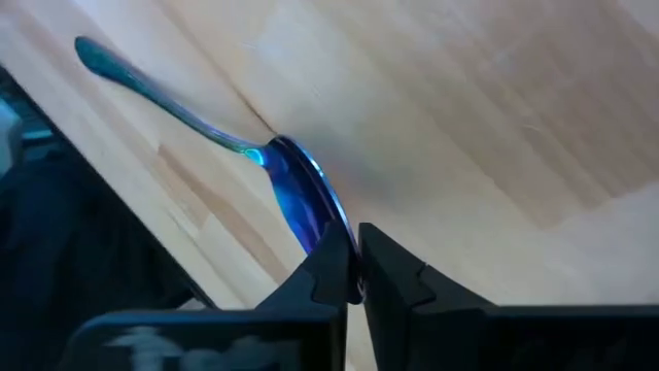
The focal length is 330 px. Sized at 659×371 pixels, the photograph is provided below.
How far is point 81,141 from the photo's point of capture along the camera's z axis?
249 millimetres

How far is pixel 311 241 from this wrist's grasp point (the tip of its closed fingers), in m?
0.023

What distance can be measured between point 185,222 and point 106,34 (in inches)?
4.39

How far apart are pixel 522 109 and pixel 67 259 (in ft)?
2.359

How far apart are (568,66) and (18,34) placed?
0.992 feet

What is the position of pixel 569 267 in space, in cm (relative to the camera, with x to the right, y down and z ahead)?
(6.6, 2.3, 9.0)

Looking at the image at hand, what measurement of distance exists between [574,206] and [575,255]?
1.5cm

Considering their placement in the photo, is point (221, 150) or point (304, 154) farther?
point (221, 150)

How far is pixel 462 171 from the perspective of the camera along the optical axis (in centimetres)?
9.5

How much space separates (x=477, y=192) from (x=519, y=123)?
23mm

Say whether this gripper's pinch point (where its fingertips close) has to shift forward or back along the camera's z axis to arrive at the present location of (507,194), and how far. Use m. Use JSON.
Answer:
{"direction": "back", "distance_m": 0.019}

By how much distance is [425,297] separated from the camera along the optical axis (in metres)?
0.061

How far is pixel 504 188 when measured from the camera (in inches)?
3.55

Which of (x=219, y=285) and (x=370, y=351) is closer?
(x=370, y=351)

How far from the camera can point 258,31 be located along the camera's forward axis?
110 mm

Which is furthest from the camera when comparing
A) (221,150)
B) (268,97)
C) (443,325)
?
(221,150)

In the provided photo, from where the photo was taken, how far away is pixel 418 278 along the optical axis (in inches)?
2.69

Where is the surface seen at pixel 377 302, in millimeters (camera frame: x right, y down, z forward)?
(12, 29, 80)

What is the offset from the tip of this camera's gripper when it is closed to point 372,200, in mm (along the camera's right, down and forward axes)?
(5, -12, 9)

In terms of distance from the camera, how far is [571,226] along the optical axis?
0.085m

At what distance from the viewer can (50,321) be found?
56.5cm

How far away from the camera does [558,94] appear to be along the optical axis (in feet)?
0.241

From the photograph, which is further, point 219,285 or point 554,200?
point 219,285

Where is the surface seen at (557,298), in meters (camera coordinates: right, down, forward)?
(0.067, 0.034, 0.097)

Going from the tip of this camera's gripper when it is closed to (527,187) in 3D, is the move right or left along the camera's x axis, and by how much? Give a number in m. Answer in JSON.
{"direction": "right", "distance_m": 0.042}

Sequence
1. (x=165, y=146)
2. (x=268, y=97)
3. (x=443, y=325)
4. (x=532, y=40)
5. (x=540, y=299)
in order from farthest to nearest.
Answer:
(x=165, y=146), (x=268, y=97), (x=540, y=299), (x=532, y=40), (x=443, y=325)
